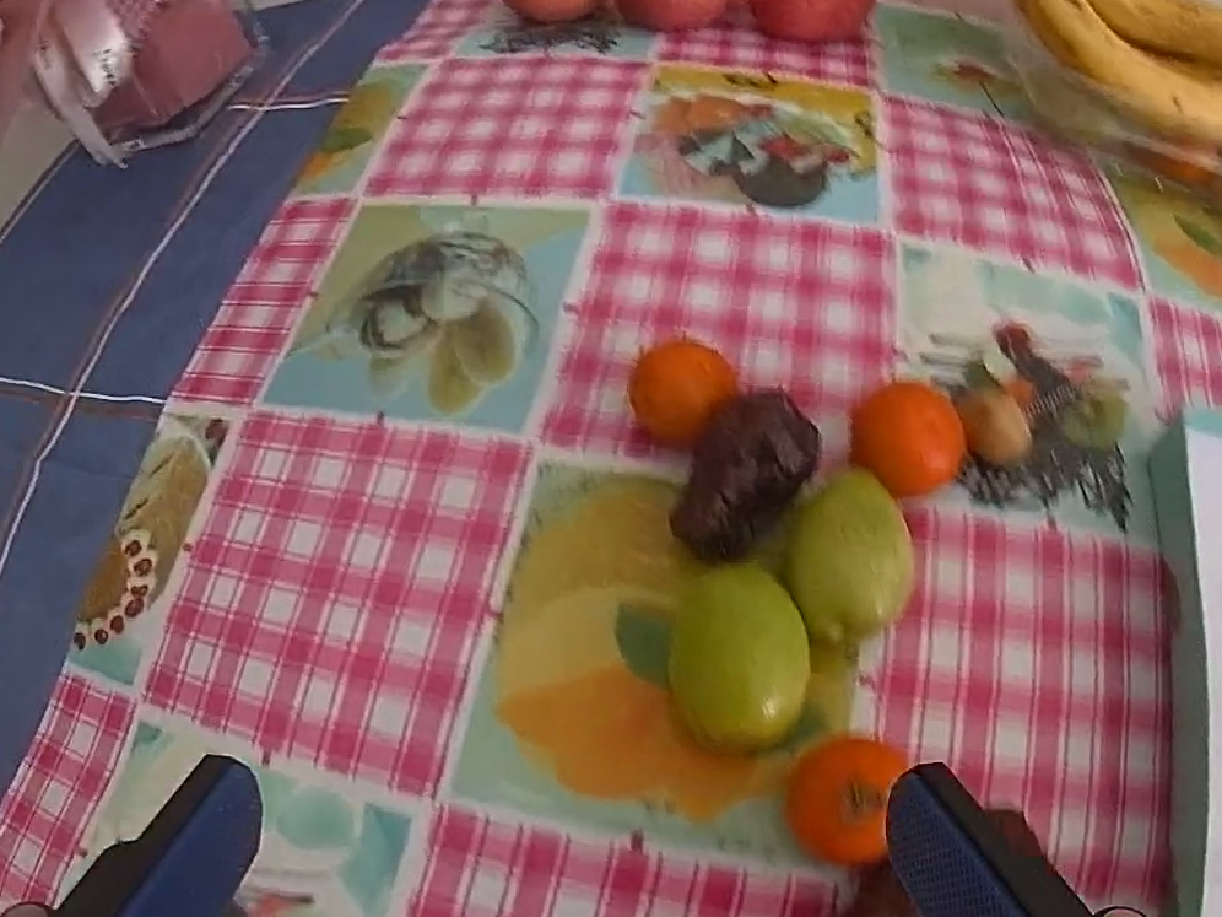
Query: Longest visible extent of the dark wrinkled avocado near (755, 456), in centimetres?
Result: approximately 5.3 centimetres
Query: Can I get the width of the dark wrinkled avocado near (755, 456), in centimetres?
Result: approximately 3.3 centimetres
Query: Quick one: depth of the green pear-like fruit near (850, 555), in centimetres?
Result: approximately 19.6 centimetres
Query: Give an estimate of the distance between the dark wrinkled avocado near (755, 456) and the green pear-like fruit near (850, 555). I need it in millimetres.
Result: approximately 41 millimetres
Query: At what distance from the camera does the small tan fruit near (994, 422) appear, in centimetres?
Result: approximately 22.0 centimetres
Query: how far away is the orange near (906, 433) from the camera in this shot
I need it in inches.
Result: approximately 8.4 inches
